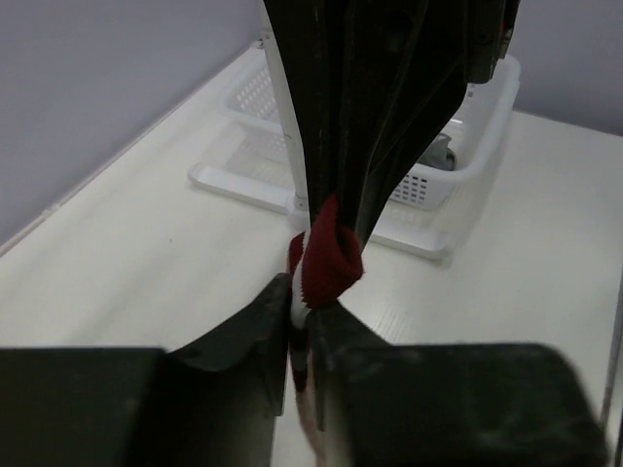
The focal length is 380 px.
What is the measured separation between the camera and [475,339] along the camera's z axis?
0.39m

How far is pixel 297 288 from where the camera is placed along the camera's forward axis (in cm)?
12.0

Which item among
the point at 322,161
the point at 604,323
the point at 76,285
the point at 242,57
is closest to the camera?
the point at 322,161

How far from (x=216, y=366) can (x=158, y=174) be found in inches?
22.37

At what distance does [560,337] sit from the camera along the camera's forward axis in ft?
1.26

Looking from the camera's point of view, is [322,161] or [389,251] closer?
[322,161]

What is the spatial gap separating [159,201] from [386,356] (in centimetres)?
55.9

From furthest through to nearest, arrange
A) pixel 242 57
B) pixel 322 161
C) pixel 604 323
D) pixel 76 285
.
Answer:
pixel 242 57
pixel 76 285
pixel 604 323
pixel 322 161

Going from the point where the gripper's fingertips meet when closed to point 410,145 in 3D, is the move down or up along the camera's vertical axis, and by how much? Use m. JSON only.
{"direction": "up", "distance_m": 0.049}

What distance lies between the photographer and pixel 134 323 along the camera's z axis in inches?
16.96

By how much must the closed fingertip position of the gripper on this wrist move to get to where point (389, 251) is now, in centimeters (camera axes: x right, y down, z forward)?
(9.7, -0.1, 31.3)

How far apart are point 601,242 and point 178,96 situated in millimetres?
681

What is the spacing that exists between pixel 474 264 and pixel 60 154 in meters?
0.58

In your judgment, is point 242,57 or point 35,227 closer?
point 35,227

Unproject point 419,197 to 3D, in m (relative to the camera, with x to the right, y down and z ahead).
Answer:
(0.128, -0.050, 0.465)

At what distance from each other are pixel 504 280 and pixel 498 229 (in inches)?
2.90

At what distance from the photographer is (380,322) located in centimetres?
41.0

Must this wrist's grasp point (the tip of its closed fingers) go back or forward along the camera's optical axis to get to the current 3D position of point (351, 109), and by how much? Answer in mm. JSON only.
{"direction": "back", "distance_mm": 44}

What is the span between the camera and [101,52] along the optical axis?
0.54 meters

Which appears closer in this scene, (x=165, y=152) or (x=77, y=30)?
(x=77, y=30)

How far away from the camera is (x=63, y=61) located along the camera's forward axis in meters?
0.50

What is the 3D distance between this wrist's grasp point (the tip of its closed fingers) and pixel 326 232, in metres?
0.04

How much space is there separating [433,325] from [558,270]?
0.533ft

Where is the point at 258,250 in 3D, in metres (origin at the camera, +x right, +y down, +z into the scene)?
(-0.070, 0.014, 0.478)

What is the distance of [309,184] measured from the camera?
0.415 ft

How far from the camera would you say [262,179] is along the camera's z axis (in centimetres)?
54.7

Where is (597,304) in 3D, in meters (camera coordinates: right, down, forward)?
(0.302, 0.069, 0.402)
